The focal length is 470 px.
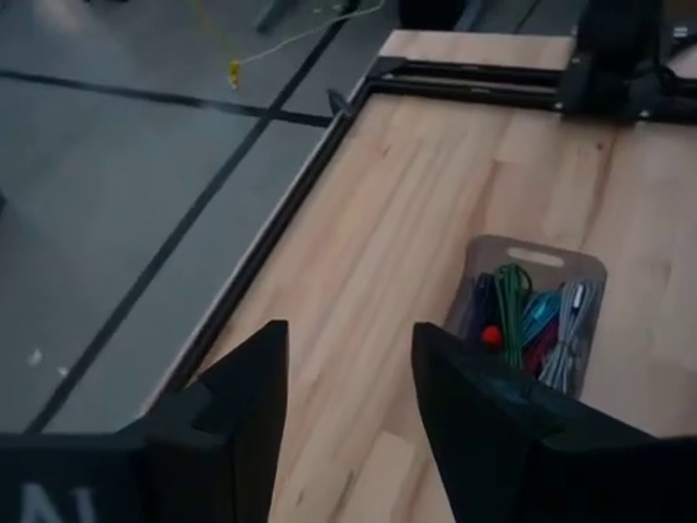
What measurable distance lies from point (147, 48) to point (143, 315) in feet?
6.70

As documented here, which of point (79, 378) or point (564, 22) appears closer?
point (79, 378)

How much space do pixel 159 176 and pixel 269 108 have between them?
630 millimetres

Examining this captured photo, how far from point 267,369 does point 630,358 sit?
53.7 centimetres

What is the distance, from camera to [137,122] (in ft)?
8.12

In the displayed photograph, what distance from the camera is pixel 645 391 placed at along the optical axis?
1.608 feet

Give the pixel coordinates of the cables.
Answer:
[517, 317]

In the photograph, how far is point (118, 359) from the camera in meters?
1.65

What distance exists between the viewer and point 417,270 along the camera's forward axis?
24.52 inches

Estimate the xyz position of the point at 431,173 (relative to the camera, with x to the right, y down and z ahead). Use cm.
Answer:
(12.3, -13.1, 71.4)

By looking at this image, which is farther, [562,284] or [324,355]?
[324,355]

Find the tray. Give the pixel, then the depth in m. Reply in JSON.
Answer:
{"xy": [545, 259], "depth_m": 0.523}

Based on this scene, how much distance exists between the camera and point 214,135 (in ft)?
7.43

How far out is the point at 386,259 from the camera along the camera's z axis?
2.109 feet

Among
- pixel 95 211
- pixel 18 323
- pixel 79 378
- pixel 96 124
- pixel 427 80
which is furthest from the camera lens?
pixel 96 124

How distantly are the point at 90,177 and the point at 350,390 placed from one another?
2.25 metres

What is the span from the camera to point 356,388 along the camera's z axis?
551mm

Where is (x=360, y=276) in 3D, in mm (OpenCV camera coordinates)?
(15, 21, 637)

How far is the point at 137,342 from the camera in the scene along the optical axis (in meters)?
1.68
